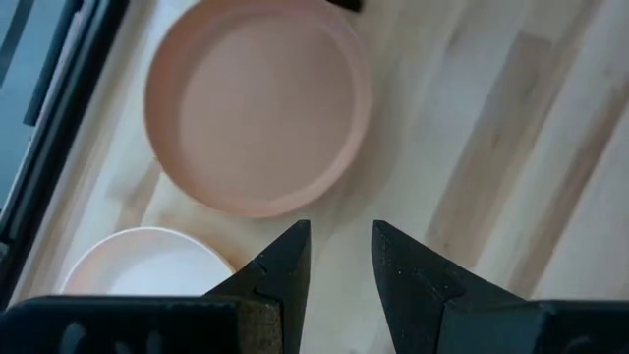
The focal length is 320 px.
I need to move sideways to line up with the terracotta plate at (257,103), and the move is 0.06 m to the left.
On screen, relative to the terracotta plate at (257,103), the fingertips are lower.
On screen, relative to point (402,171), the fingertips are lower.
